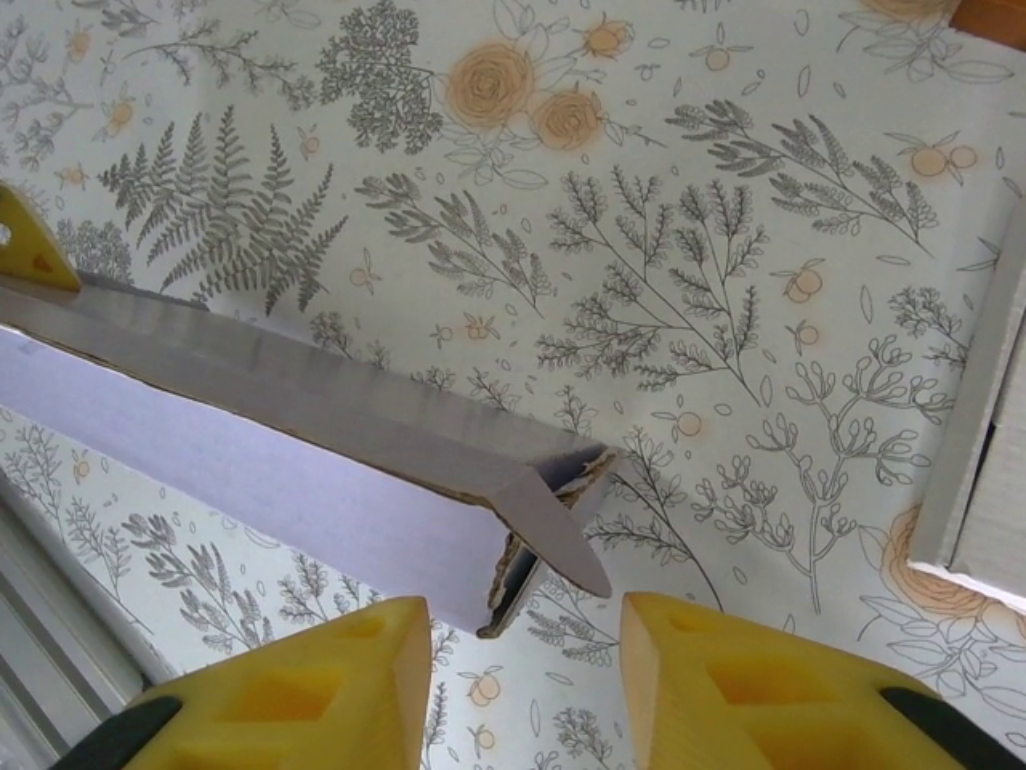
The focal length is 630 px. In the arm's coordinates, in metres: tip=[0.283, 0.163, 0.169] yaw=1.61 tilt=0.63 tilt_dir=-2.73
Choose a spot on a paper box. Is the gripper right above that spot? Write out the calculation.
Paper box: pixel (422, 490)
Going straight down, the gripper lands at: (625, 528)
Error right in the picture ≈ -0.021 m
Error up in the picture ≈ 0.020 m
Picture right, in the arm's axes = (cos(yaw), sin(yaw)) = (cos(1.61), sin(1.61)) = (-0.039, 0.999)
Picture up, in the arm's axes = (-sin(yaw), cos(yaw)) = (-0.999, -0.039)
Move = error right × picture right + error up × picture up = -0.021 × (-0.039, 0.999) + 0.020 × (-0.999, -0.039) = (-0.019, -0.022) m
New position = tip + move = (0.283, 0.163) + (-0.019, -0.022) = (0.264, 0.141) m
Distance to move = √((-0.019)² + (-0.022)²) = 0.029 m
Lined up (within 0.02 m)? 0.029 ≥ 0.02, so no
